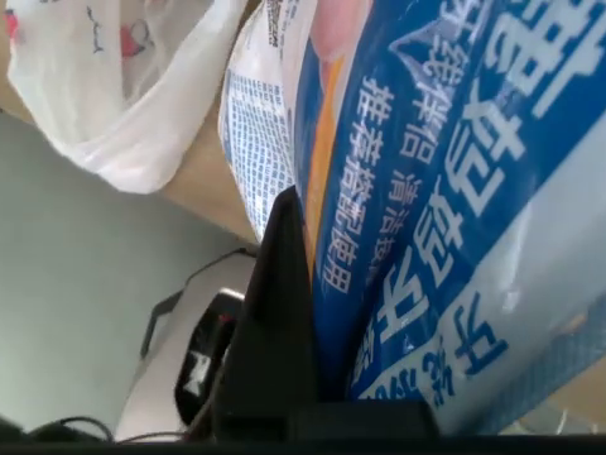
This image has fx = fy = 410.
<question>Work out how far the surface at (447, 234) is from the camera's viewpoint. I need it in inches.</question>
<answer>Approx. 2.5 in</answer>
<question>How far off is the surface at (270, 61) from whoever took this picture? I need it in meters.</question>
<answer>Approx. 0.115 m</answer>
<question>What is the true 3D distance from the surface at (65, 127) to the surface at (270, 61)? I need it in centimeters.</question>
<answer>Approx. 28.5 cm</answer>
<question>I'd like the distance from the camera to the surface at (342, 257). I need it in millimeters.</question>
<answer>Approx. 78 mm</answer>
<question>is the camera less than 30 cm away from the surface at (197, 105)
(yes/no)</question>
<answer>No</answer>
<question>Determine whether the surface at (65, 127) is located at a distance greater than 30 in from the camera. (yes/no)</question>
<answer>No</answer>
